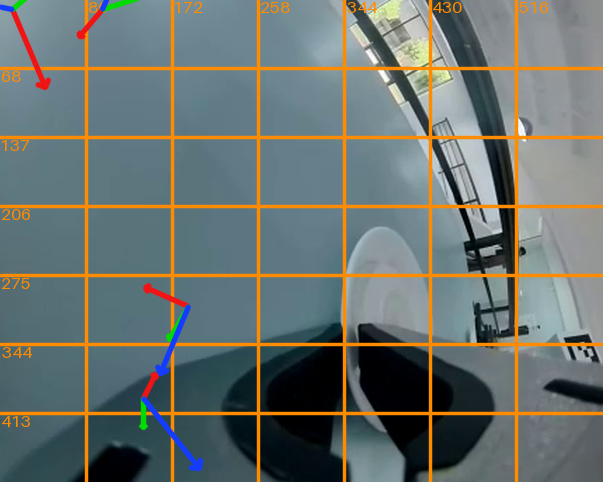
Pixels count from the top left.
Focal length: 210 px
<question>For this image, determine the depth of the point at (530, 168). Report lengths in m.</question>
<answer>3.01m.</answer>
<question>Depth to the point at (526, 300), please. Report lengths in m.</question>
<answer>3.38m.</answer>
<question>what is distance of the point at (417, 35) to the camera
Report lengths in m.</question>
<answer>4.11m.</answer>
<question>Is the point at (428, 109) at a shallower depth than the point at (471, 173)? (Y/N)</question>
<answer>N.</answer>
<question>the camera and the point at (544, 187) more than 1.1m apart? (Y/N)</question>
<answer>Y.</answer>
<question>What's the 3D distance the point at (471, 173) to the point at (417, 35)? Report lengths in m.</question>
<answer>4.71m.</answer>
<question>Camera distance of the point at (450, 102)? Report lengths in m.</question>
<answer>5.35m.</answer>
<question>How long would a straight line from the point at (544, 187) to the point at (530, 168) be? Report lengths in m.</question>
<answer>0.69m.</answer>
